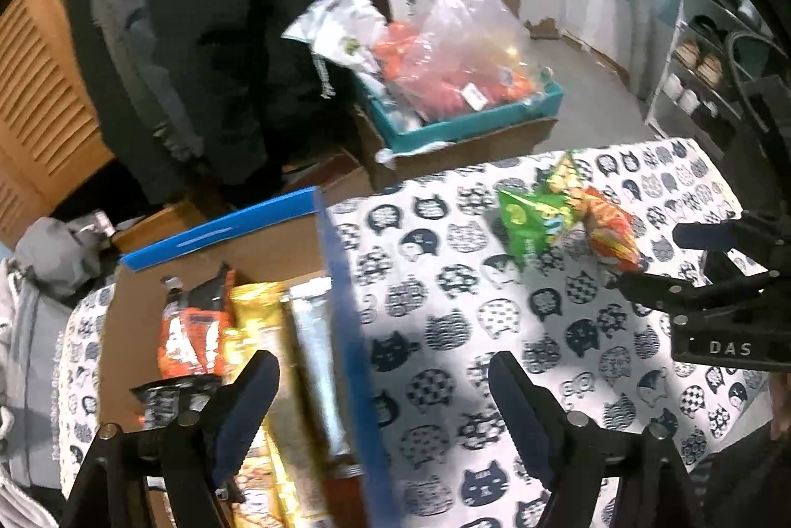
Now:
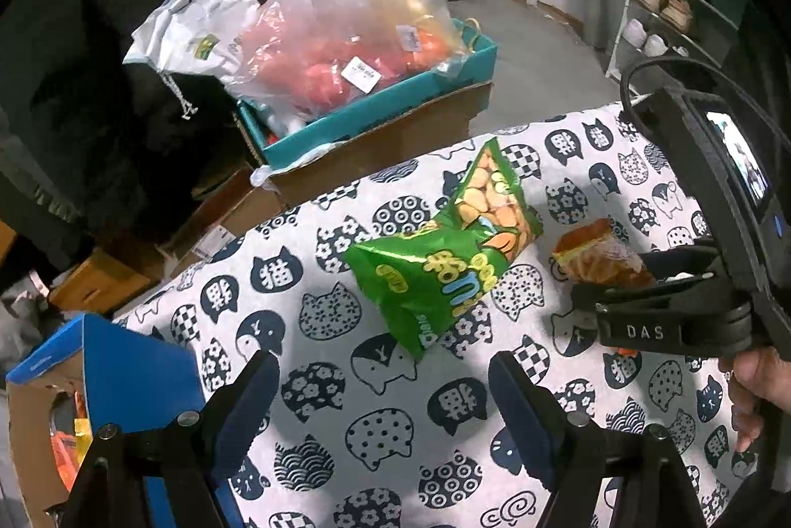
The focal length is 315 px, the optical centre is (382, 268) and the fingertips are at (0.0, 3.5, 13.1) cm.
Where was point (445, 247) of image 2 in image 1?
[544, 201]
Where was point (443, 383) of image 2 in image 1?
[536, 288]
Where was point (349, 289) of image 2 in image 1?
[479, 225]
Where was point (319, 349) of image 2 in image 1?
[461, 257]
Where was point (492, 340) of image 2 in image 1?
[563, 269]
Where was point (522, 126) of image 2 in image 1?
[582, 149]
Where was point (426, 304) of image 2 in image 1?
[532, 232]
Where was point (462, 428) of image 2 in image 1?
[547, 319]
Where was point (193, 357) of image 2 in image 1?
[348, 262]
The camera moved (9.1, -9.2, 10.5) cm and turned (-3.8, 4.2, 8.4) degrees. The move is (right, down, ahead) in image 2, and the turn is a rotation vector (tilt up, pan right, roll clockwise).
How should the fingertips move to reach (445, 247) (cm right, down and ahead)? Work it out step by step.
Same point in image 1: (544, 201)
Lens distortion: too large to triangulate
Estimated depth ≈ 16.7 cm
Right of the camera = (x - centre x) × depth / focal length = (445 - 382) × 16.7 / 315 = 3.3 cm
Down from the camera = (y - centre y) × depth / focal length = (247 - 268) × 16.7 / 315 = -1.1 cm
From the fingertips = (right, down, depth) - fingertips = (3.3, -1.1, 16.7) - (0.0, 3.5, 13.1) = (3.3, -4.6, 3.6) cm
Is that point where the fingertips would close? no
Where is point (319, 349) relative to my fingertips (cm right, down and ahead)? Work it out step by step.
Same point in image 1: (461, 257)
Lens distortion: small
With the camera's turn undone = (461, 257) rotated by (3.8, -4.2, -8.4) degrees = (433, 227)
Shift in y = 227 - 349 = -122 px
Pixels from centre = 227 - 268 = -41 px
Depth = (focal length × move down - pixels from centre × move ahead) / shift = (315 × (-9.2) - (-41) × 10.5) / (-122) = (-2898 - (-430.5)) / (-122) = -2467.5 / (-122) = 20.2 cm
Right of the camera ≈ -4.2 cm
Down from the camera ≈ 5.4 cm
From the fingertips = (right, down, depth) - fingertips = (-4.2, 5.4, 20.2) - (0.0, 3.5, 13.1) = (-4.2, 1.9, 7.1) cm
Is that point where the fingertips would close? no
